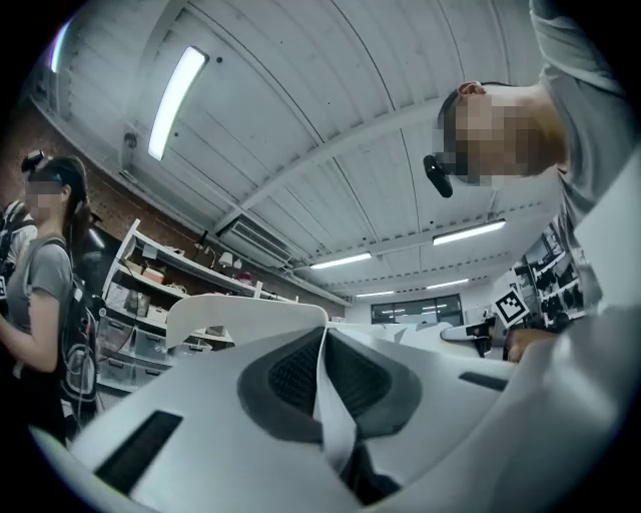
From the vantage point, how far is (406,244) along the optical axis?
234.5 centimetres

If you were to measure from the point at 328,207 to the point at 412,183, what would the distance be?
1.13m

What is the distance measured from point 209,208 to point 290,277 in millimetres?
2195

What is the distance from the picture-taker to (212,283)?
2.21 meters

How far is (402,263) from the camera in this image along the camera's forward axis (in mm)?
3255

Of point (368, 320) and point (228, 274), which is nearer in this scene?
point (228, 274)

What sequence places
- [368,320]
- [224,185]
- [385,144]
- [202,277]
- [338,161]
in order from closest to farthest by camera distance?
[385,144] < [338,161] < [224,185] < [202,277] < [368,320]

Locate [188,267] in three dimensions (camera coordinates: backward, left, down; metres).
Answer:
(-1.659, 1.792, 0.089)

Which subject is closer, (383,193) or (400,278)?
(383,193)

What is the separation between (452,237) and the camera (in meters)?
1.73

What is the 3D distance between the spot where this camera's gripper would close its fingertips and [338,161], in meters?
1.73

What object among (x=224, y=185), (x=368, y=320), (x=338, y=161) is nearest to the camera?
(x=338, y=161)

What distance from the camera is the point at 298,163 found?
132.5cm

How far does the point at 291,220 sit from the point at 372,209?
4.011 feet

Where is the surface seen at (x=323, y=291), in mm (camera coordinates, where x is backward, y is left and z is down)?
(-4313, -37, 889)

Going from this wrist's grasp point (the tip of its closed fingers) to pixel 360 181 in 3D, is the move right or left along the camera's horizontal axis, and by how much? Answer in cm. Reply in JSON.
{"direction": "right", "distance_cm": 44.2}

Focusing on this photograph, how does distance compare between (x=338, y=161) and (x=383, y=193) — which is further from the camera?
(x=383, y=193)

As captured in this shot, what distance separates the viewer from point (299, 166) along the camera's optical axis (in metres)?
1.31

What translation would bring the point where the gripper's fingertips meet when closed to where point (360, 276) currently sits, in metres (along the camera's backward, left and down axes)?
(-3.943, -1.039, 0.377)

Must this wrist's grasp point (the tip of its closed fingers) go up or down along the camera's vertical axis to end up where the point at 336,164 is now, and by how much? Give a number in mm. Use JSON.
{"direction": "up", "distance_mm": 1085}

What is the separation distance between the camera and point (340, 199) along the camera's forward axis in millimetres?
1904

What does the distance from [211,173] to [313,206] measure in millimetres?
1440

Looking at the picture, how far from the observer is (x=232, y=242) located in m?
2.44

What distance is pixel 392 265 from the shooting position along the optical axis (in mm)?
3369

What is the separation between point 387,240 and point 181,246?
345.6 cm

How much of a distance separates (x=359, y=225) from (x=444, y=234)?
1.26 metres

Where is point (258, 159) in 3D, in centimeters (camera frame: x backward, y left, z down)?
(-142.4, 69.4, -111.4)
